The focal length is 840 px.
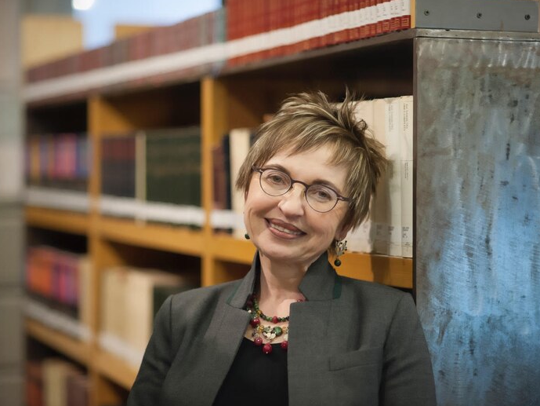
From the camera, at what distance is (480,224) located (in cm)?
179

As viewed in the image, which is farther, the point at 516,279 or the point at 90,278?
the point at 90,278

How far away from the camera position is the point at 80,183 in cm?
386

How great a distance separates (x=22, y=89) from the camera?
458 centimetres

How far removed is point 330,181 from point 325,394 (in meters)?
0.42

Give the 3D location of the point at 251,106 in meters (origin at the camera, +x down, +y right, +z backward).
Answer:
(-0.32, -0.06, -2.79)

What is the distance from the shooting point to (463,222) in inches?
70.4

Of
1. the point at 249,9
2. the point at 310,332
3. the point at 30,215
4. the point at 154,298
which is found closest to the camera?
the point at 310,332

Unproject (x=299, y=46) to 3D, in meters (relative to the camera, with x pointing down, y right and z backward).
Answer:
(-0.41, 0.08, -2.22)

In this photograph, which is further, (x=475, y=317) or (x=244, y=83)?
(x=244, y=83)

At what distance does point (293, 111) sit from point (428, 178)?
32cm

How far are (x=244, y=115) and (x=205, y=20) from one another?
0.33 meters

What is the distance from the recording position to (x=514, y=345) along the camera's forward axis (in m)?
1.83

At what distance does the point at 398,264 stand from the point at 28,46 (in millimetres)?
3355

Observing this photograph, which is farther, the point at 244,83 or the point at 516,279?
the point at 244,83

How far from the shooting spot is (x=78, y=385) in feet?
12.6

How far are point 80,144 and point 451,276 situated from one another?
2.45 m

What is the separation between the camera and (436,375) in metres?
1.78

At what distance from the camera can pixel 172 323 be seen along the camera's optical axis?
6.00 ft

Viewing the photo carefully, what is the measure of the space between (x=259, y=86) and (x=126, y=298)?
1098mm

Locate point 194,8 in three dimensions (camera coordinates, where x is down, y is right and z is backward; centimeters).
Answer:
(-126, -49, -541)

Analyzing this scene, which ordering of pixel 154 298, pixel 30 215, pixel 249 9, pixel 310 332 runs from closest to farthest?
pixel 310 332, pixel 249 9, pixel 154 298, pixel 30 215

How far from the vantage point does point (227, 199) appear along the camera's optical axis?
2596 millimetres
